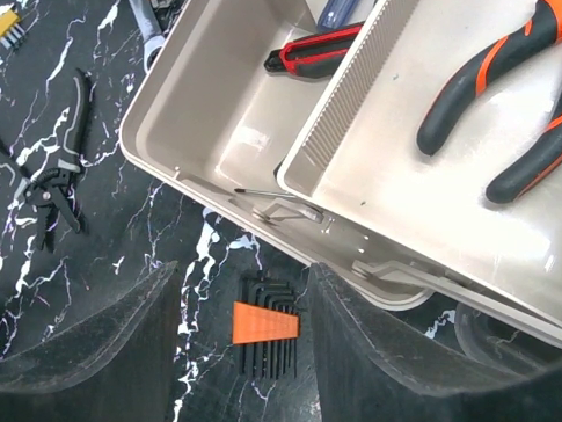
Query: For this image, determine the depth of the tool kit near x=180, y=128. Report lengths in cm.
Result: 35.7 cm.
Query: The point at x=427, y=79 and the tool kit near x=180, y=128: distance in cm?
Result: 17.9 cm.
Query: Is the point at x=486, y=193 in excess of 54 cm from the lens? Write 1 for yes and 0 for no.
Result: 0
Query: The point at x=26, y=75 is how far from the camera in cm?
Result: 49.8 cm.
Query: Estimate the distance from the camera to the point at x=21, y=130. Report lengths in cm.
Result: 48.5 cm.
Query: The point at x=427, y=79 vs the point at x=94, y=111: is the first one nearer the camera? Write 1 for yes and 0 for no.
Result: 1
